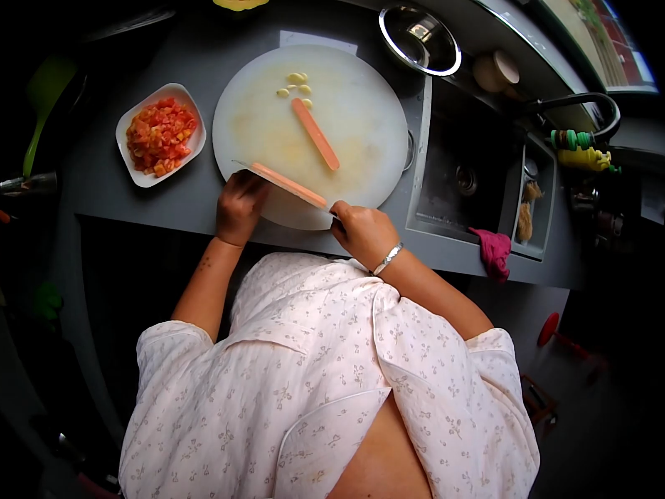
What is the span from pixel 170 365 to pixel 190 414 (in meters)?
0.10

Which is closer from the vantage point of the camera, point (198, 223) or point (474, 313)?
point (474, 313)

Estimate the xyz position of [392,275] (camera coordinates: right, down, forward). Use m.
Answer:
(0.084, 0.036, 0.348)

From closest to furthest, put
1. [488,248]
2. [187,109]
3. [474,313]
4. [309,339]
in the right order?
[309,339]
[474,313]
[187,109]
[488,248]

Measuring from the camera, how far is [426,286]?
13.26 inches

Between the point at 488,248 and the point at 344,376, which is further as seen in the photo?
the point at 488,248

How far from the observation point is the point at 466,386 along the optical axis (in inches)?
7.53

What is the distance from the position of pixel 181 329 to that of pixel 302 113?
40.4 cm

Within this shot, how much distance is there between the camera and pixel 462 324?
314 millimetres

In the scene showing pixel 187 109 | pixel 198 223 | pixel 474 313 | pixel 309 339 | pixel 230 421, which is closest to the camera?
pixel 230 421

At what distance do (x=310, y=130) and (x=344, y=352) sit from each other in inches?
14.79

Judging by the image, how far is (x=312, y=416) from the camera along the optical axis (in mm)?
140

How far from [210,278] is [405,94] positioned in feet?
1.76

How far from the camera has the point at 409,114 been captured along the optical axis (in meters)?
0.49

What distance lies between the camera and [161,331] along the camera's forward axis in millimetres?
274

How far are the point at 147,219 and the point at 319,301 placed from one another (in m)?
0.42

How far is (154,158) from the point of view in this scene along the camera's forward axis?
14.48 inches

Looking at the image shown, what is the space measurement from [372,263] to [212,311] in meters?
0.25

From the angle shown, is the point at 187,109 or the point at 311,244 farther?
the point at 311,244

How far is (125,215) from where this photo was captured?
409 mm

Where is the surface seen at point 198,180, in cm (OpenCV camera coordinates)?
(-25.6, -13.5, 43.3)

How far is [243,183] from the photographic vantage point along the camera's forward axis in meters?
0.38

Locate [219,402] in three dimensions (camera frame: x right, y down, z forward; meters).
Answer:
(-0.084, 0.121, 0.160)
